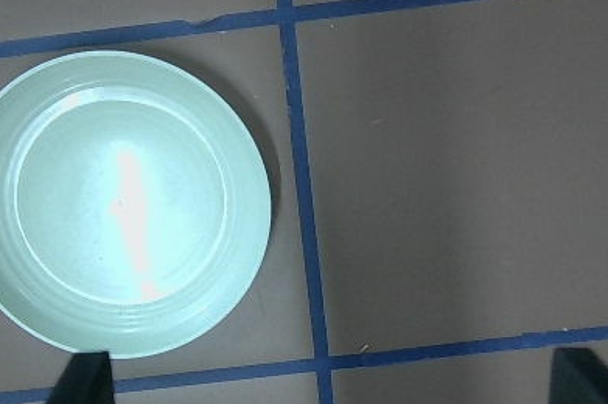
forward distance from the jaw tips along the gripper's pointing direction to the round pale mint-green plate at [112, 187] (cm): 31.1
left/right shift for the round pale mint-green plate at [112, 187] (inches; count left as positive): 5.0
